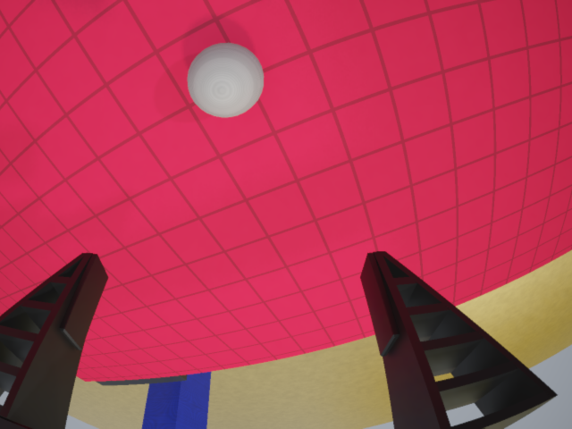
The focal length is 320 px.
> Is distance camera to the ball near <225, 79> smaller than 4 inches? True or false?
false
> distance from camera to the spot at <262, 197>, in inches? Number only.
10
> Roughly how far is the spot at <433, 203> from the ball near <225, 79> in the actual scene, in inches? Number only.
8
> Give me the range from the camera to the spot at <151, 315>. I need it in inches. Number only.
13
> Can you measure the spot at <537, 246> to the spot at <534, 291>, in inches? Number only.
81
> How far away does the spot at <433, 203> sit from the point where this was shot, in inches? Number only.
10
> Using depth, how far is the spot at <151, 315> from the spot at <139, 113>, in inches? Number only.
10
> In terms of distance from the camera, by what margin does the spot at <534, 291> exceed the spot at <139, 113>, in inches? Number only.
60
